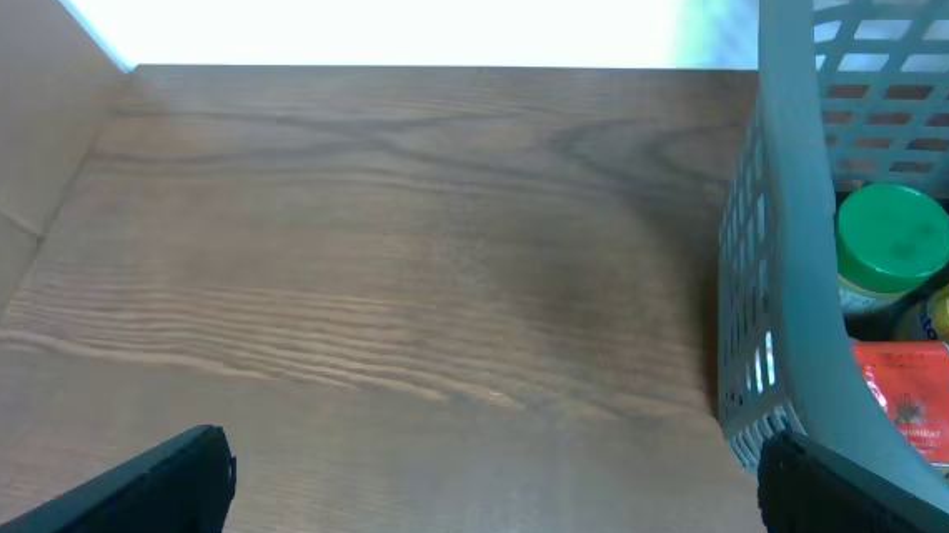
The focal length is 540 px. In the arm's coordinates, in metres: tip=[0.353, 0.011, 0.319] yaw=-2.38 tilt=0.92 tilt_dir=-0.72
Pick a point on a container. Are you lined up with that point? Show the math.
Container: at (886, 97)
Spot straight below the gripper: (540, 514)
Gap right in the picture ~ 0.228 m
Gap up in the picture ~ 0.235 m
Picture right, in the arm's axes = (cos(yaw), sin(yaw)) = (cos(-2.38), sin(-2.38)) = (-0.724, -0.690)
Picture up, in the arm's axes = (-sin(yaw), cos(yaw)) = (0.690, -0.724)
Move = gap right * picture right + gap up * picture up = 0.228 * (-0.724, -0.690) + 0.235 * (0.690, -0.724) = (-0.003, -0.327) m
New position = tip + move = (0.353, 0.011) + (-0.003, -0.327) = (0.350, -0.316) m
Distance to move = sqrt((-0.003)**2 + (-0.327)**2) = 0.327 m
Lined up (within 0.02 m)? 0.327 >= 0.02, so no
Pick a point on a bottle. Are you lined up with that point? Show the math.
Bottle: at (894, 225)
Spot straight below the gripper: (540, 514)
Gap right in the picture ~ 0.225 m
Gap up in the picture ~ 0.160 m
Picture right, in the arm's axes = (cos(yaw), sin(yaw)) = (cos(-2.38), sin(-2.38)) = (-0.724, -0.690)
Picture up, in the arm's axes = (-sin(yaw), cos(yaw)) = (0.690, -0.724)
Move = gap right * picture right + gap up * picture up = 0.225 * (-0.724, -0.690) + 0.160 * (0.690, -0.724) = (-0.052, -0.271) m
New position = tip + move = (0.353, 0.011) + (-0.052, -0.271) = (0.301, -0.260) m
Distance to move = sqrt((-0.052)**2 + (-0.271)**2) = 0.276 m
Lined up (within 0.02 m)? 0.276 >= 0.02, so no
